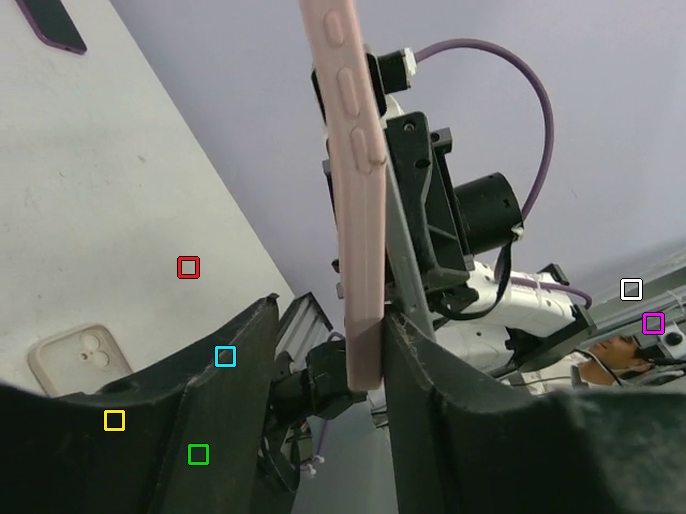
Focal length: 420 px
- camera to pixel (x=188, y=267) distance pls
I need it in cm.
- 56.2 cm
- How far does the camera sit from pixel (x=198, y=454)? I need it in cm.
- 7.6 cm
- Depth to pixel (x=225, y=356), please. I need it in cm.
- 9.4 cm
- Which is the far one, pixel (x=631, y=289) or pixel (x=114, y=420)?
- pixel (x=631, y=289)
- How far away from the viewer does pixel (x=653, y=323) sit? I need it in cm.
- 73.3 cm
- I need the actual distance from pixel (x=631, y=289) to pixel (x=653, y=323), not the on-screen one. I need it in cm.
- 9.8 cm
